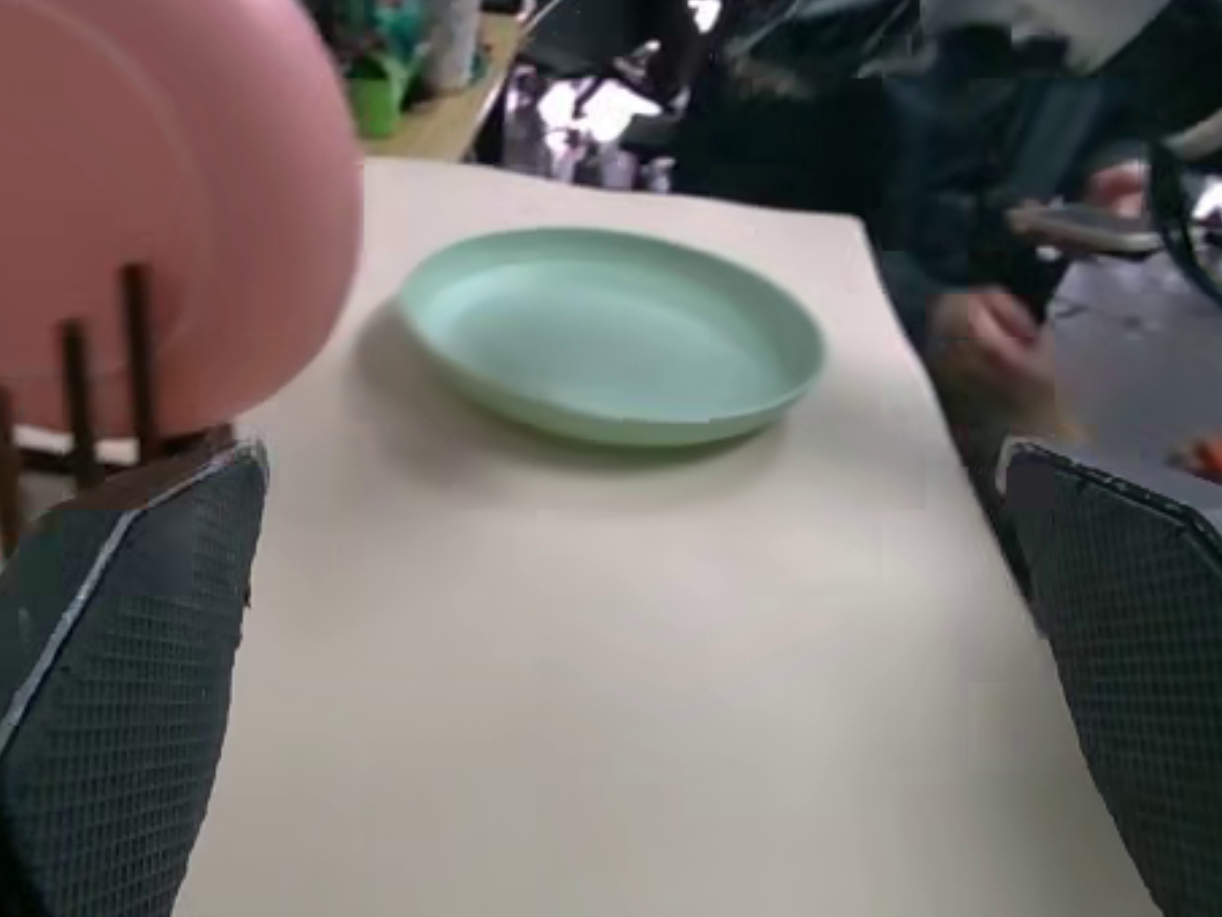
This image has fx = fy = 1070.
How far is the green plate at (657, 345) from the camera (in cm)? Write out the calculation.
Real size ≈ 18.7 cm
Edges: (401, 303), (819, 372)
Apparent size = sqrt((819 - 401)^2 + (372 - 303)^2) = 424 px
Depth = focal length * real size / apparent size = 1070 * 18.7 / 424 = 47.2 cm
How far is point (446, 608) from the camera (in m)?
0.330
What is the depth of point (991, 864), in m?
0.265
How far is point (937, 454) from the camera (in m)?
0.445
